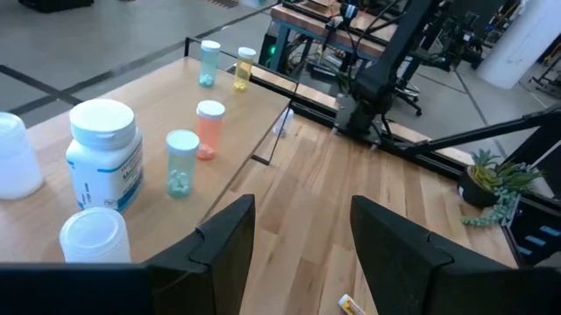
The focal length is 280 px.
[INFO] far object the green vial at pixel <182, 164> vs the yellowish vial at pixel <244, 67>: yellowish vial
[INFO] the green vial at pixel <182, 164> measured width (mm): 23
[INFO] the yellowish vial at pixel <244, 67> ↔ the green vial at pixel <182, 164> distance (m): 0.240
